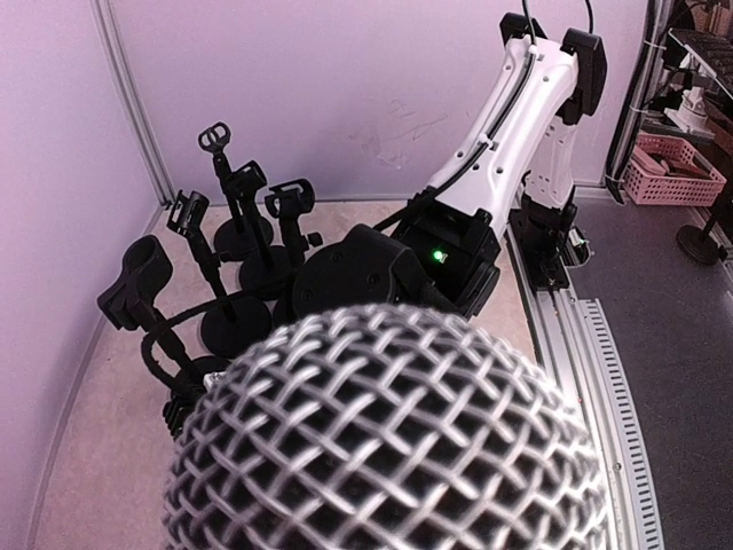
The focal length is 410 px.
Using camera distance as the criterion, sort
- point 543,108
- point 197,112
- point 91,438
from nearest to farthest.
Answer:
point 543,108
point 91,438
point 197,112

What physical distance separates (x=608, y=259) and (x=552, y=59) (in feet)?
1.580

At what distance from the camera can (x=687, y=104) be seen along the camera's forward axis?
3.223 ft

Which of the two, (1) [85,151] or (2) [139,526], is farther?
(1) [85,151]

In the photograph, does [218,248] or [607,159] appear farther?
[607,159]

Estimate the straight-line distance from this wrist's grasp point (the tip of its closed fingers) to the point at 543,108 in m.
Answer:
0.311

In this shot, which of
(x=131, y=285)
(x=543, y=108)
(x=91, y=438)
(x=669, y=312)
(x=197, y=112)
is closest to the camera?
(x=543, y=108)

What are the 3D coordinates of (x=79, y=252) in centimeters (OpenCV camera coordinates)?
(-49.4, -4.0, 57.2)

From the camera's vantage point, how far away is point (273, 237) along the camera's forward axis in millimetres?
731

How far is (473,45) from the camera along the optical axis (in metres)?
0.618

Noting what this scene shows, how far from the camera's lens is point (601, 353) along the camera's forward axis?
0.527 meters

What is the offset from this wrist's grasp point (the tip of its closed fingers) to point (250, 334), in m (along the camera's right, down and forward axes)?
(-0.173, 0.035, 0.479)

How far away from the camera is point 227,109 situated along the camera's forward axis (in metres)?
0.720

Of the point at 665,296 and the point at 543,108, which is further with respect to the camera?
the point at 665,296

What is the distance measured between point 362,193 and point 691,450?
0.787m

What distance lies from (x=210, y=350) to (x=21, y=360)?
0.300 metres

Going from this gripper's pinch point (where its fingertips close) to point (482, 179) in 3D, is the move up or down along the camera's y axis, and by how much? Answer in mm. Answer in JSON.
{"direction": "up", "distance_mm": 123}

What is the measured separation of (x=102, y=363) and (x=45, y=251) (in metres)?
0.203

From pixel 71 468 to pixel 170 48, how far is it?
0.729 meters

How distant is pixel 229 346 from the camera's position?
0.559 meters

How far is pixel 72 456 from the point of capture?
17.36 inches

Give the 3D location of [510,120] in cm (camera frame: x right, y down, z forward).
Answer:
(11.5, -12.4, 29.6)

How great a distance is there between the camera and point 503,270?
0.650m

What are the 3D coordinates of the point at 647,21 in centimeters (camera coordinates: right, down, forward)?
(52.4, -47.6, 52.3)

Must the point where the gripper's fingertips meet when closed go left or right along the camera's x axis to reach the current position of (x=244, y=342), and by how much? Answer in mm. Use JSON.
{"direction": "left", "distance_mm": 180}

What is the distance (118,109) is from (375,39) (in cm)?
51.2

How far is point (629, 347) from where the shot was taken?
0.529m
